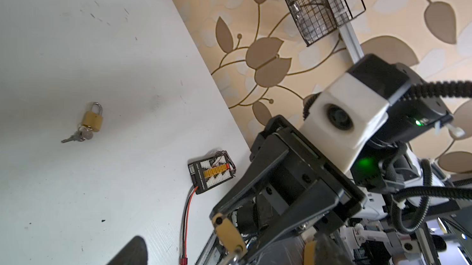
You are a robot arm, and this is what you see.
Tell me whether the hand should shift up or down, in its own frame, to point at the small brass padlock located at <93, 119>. down
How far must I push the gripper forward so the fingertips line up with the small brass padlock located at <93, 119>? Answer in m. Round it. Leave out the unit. 0.25
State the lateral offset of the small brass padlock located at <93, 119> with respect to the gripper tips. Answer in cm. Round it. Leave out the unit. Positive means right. -22
